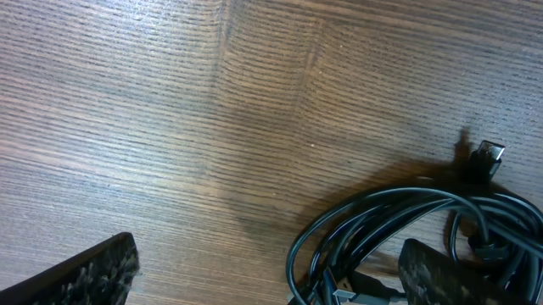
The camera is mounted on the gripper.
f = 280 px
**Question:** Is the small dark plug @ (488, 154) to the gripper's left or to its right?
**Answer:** right

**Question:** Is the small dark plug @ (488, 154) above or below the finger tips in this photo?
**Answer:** above

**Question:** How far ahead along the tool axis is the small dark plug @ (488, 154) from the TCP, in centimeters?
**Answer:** 3.7 centimeters

